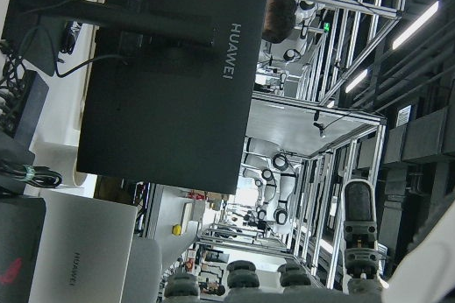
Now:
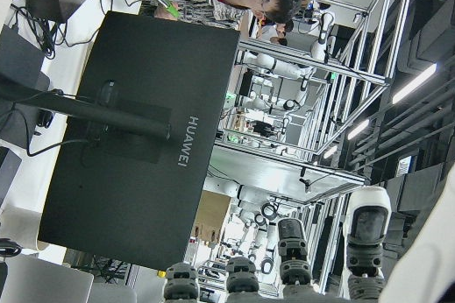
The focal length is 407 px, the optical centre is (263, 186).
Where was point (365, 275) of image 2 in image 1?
on the gripper
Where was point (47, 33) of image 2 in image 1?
out of view
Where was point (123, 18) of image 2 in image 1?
out of view
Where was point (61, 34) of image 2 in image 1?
out of view
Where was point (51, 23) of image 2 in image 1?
out of view
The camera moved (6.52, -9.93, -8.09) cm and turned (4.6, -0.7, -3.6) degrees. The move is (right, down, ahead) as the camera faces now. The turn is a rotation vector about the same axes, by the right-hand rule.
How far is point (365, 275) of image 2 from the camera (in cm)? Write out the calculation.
Same point in image 1: it moves with the camera, so can't triangulate
Estimated depth ≈ 20.6 cm
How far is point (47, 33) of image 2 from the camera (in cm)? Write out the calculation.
Same point in image 1: out of view, so can't triangulate
Estimated depth ≈ 80.9 cm
